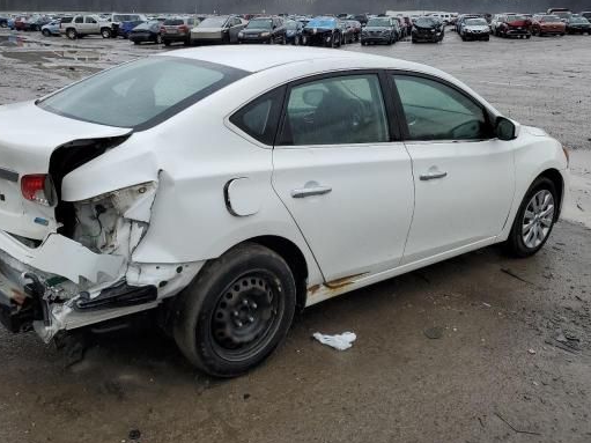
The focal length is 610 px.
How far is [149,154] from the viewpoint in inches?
113

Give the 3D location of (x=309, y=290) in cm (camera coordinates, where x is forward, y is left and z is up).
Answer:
(364, -8, -41)

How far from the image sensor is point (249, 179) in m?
3.12

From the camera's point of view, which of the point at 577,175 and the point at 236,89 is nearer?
the point at 236,89

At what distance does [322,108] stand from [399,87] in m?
0.71

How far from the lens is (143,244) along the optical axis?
2.85 meters

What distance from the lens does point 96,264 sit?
2805 millimetres

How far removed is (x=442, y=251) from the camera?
14.3ft

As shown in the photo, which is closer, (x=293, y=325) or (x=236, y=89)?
(x=236, y=89)

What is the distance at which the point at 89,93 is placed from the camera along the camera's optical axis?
12.5 ft

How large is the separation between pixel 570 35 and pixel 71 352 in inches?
2271

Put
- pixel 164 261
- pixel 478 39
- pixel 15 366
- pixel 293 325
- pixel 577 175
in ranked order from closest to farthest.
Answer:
pixel 164 261 → pixel 15 366 → pixel 293 325 → pixel 577 175 → pixel 478 39

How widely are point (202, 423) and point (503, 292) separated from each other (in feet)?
8.56

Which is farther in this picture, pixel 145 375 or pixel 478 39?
pixel 478 39

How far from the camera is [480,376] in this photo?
139 inches

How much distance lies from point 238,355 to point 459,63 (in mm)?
25064

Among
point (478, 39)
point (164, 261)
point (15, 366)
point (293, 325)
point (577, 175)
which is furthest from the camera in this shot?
point (478, 39)

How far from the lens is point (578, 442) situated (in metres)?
3.06

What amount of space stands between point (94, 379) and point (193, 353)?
0.62 metres

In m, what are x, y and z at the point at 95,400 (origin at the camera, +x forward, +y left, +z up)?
(3.14, 1.03, -0.92)

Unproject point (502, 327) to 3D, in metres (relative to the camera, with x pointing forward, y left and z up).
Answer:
(4.10, -1.35, -0.69)

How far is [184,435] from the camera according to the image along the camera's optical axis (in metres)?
2.93

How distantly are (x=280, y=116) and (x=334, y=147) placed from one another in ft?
1.30
